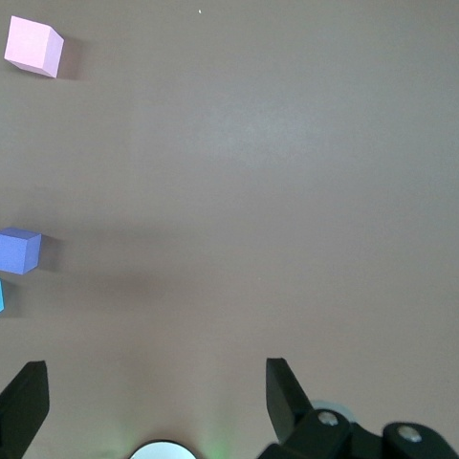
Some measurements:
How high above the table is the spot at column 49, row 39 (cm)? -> Approx. 5.5cm
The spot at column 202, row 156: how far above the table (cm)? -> Approx. 0.0cm
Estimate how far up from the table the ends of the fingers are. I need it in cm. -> Approx. 48.4cm
